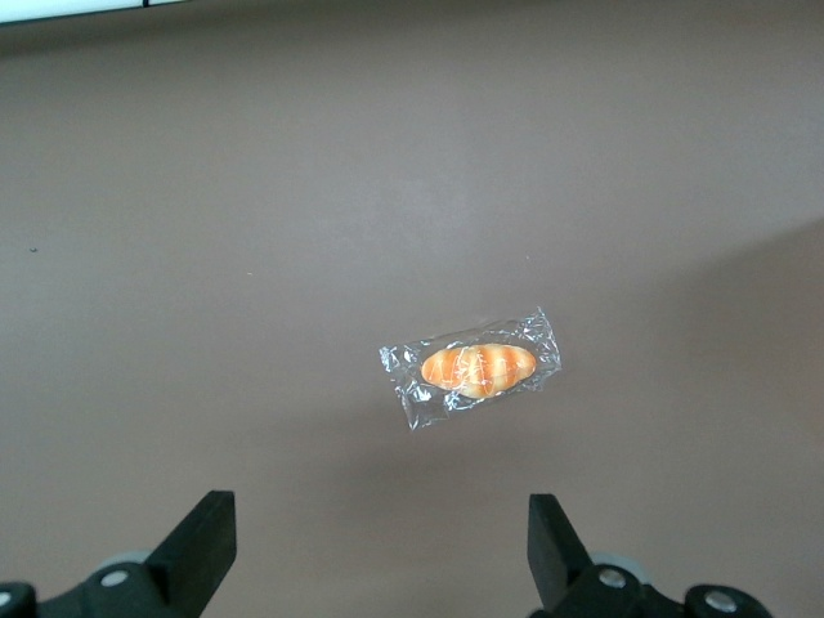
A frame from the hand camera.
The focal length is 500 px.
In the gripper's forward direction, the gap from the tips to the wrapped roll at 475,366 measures 434 millimeters.
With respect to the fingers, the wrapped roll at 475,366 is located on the right.
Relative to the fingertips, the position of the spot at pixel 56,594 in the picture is lower.
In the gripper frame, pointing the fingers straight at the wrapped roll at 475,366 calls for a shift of 87 millimeters right and 81 millimeters down.
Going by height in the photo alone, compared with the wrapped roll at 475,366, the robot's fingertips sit lower.
